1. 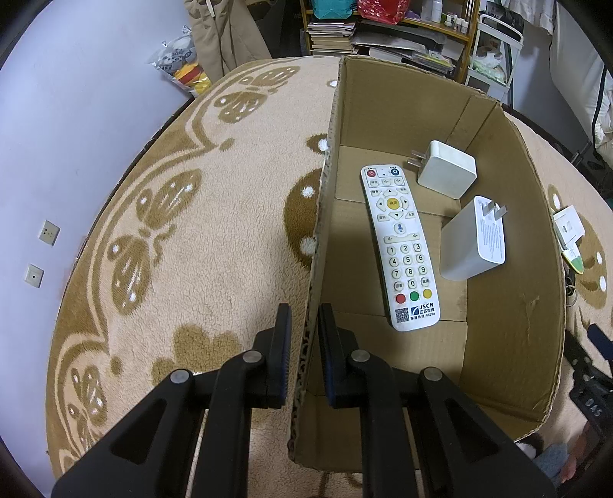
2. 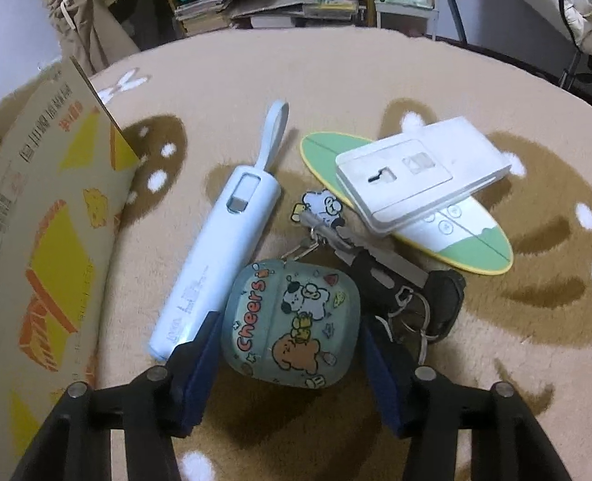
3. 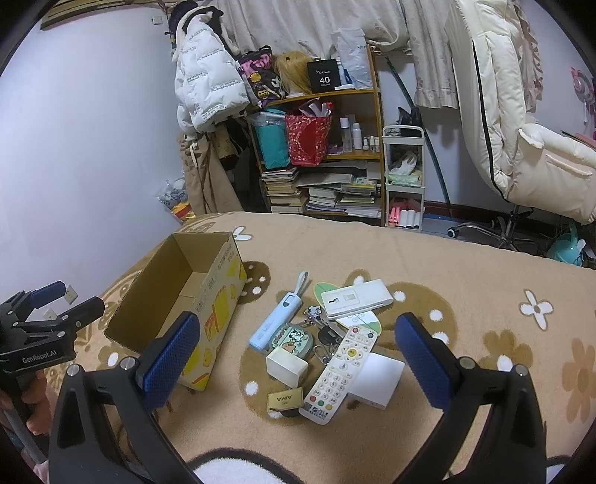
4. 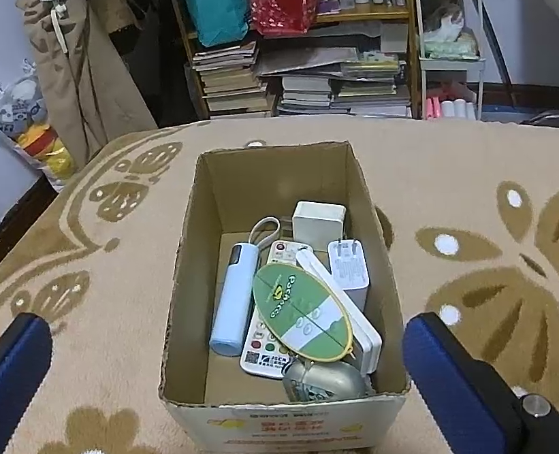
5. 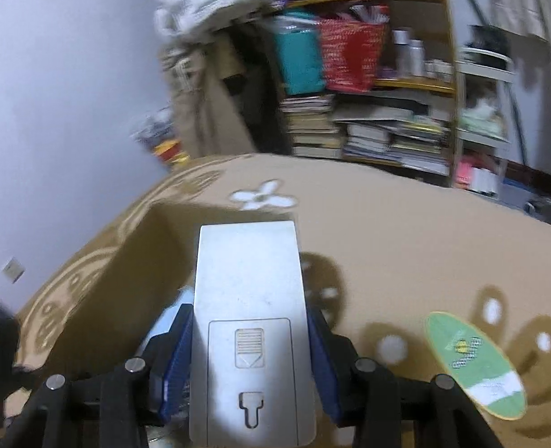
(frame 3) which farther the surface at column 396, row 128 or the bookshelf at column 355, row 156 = the bookshelf at column 355, row 156
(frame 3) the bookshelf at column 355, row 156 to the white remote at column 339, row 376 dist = 98.9 cm
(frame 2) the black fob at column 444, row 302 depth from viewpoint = 12.0 cm
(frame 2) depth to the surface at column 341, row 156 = 14.5 cm
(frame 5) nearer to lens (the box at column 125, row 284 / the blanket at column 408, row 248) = the box
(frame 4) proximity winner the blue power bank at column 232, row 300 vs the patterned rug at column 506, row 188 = the blue power bank
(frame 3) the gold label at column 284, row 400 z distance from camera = 23.9 cm
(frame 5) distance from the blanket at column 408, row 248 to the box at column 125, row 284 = 29.7 cm
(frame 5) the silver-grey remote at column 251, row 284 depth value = 11.8 cm
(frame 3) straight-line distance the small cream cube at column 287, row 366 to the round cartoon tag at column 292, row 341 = 5.0 cm
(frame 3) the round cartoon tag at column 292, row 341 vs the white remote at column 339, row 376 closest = the white remote
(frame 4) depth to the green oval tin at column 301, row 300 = 30.9 cm
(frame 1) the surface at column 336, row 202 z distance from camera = 20.4 cm
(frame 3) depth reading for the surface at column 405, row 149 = 100.8 cm
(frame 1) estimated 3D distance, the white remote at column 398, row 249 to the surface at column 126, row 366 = 29.2 cm
